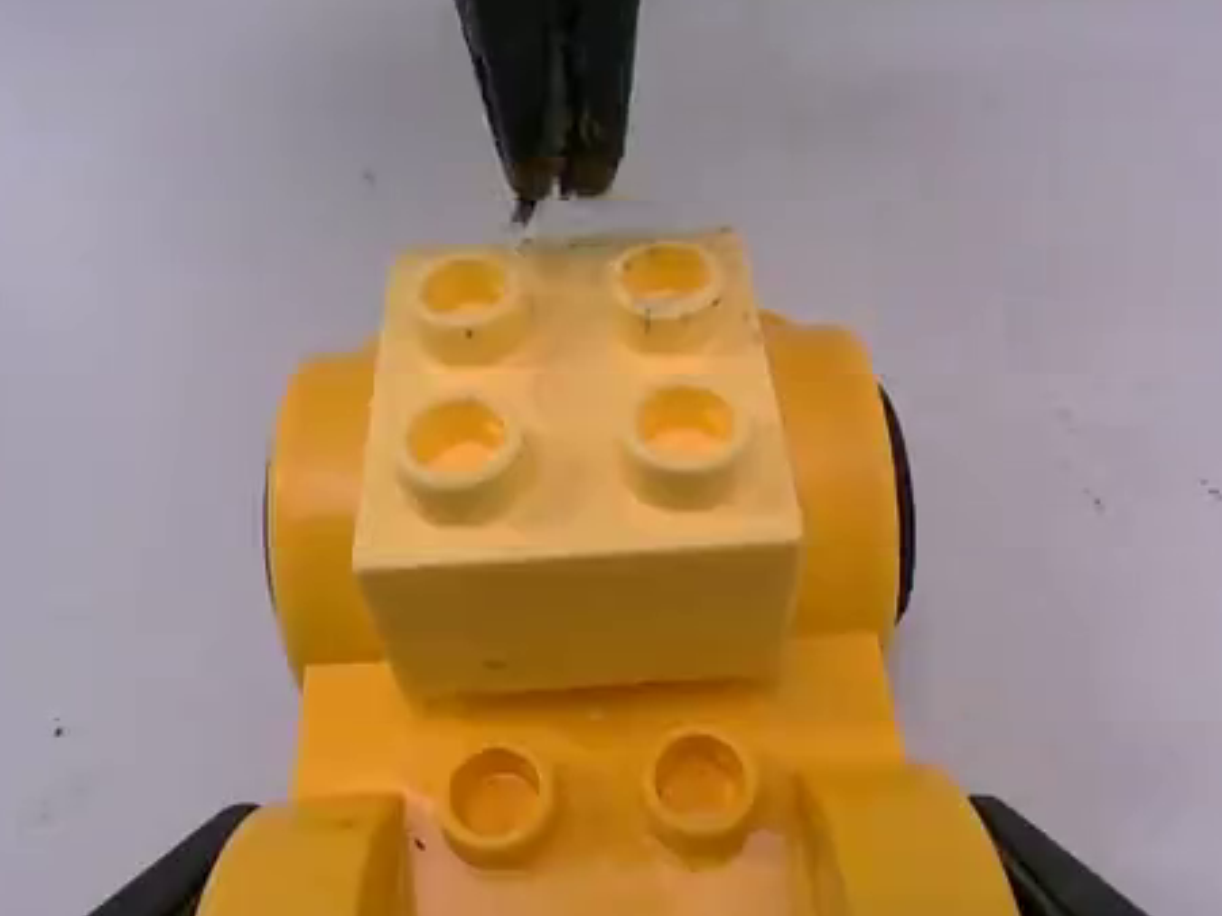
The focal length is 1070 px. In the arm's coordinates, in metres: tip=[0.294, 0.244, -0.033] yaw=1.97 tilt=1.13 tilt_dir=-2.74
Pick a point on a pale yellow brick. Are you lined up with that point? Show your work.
Pale yellow brick: pixel (570, 413)
Going straight down, the gripper lands at: (623, 862)
Offset right in the image ≈ -0.004 m
Offset up in the image ≈ 0.024 m
Image right, in the arm's axes = (cos(yaw), sin(yaw)) = (cos(1.97), sin(1.97)) = (-0.389, 0.921)
Image up, in the arm's axes = (-sin(yaw), cos(yaw)) = (-0.921, -0.389)
Move = offset right * image right + offset up * image up = -0.004 * (-0.389, 0.921) + 0.024 * (-0.921, -0.389) = (-0.021, -0.013) m
Target = tip + move = (0.294, 0.244) + (-0.021, -0.013) = (0.273, 0.231) m
Length of the move = sqrt((-0.021)^2 + (-0.013)^2) = 0.025 m
Lined up (within 0.02 m)? 0.025 >= 0.02, so no
